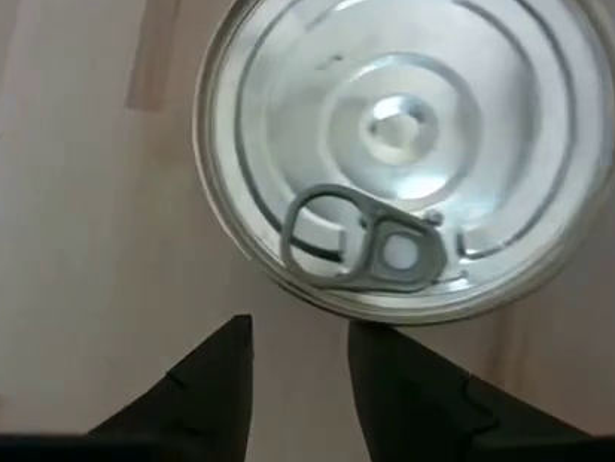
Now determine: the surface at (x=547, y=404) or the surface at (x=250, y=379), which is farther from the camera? surface at (x=547, y=404)
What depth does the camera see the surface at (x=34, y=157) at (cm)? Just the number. 14.7
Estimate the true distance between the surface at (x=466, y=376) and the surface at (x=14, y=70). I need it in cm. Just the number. 16.1
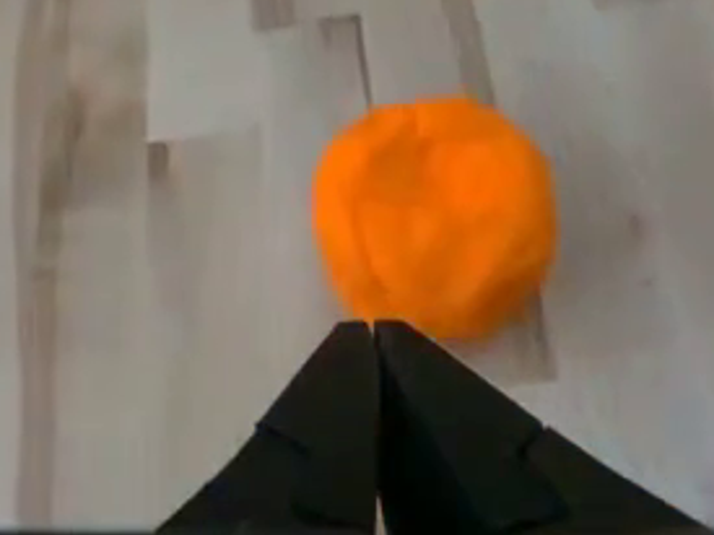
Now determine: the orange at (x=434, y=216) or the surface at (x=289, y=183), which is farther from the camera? surface at (x=289, y=183)
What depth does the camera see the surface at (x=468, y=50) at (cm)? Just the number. 31.5
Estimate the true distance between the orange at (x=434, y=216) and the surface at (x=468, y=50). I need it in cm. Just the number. 11.0
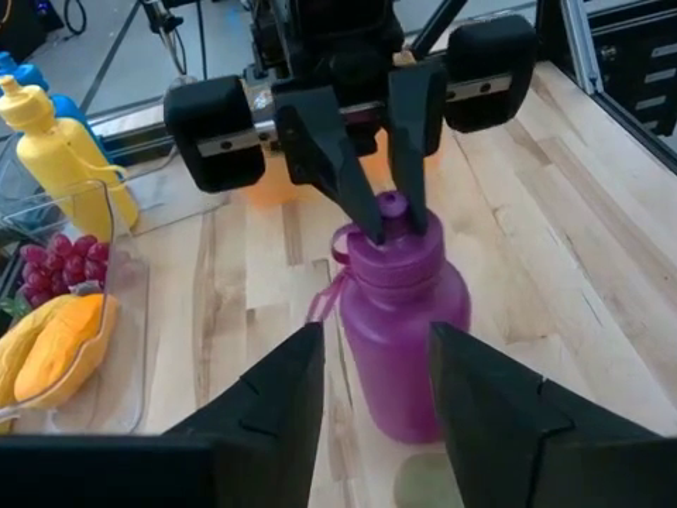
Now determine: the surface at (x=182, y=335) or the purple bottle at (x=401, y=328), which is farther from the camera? surface at (x=182, y=335)
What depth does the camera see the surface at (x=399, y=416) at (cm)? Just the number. 28.5
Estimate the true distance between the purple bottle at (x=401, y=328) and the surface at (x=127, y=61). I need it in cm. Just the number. 402.0
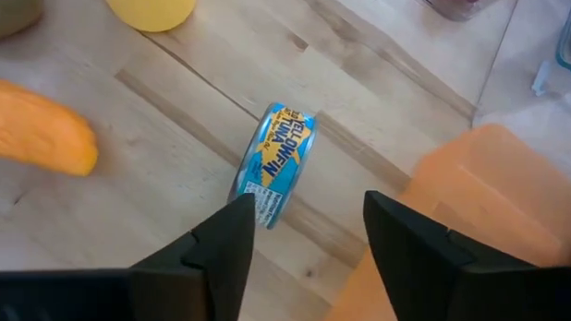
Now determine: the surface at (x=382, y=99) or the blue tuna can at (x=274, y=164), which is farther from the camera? surface at (x=382, y=99)
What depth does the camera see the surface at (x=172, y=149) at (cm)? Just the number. 24.8
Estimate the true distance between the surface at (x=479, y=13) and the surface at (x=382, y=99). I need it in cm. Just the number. 14.8
